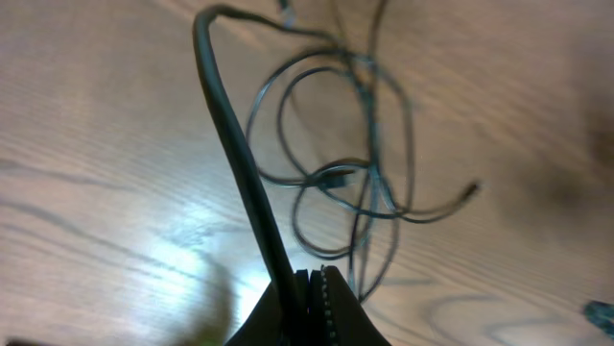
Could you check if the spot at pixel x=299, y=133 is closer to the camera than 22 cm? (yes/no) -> No
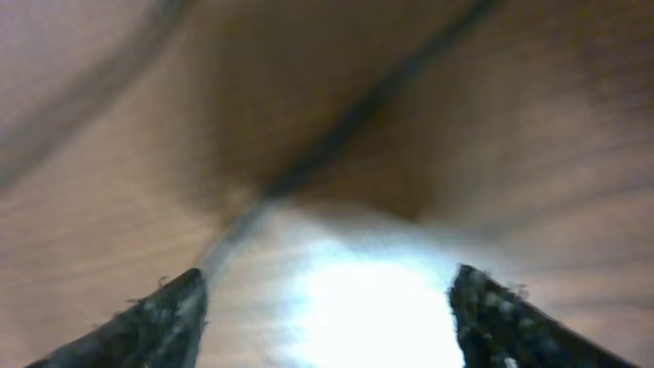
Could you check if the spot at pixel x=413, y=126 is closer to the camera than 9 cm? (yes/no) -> No
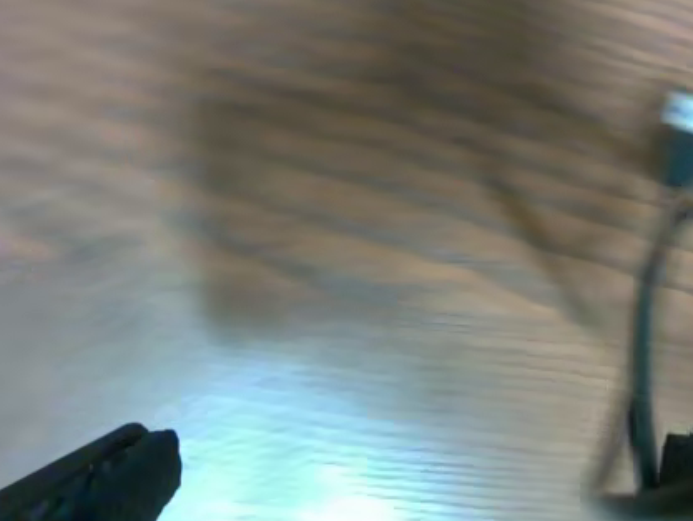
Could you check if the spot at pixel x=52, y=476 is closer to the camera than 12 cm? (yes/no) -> Yes
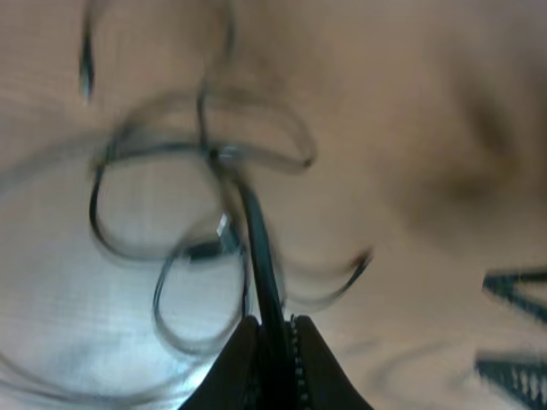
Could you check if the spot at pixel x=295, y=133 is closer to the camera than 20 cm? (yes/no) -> No
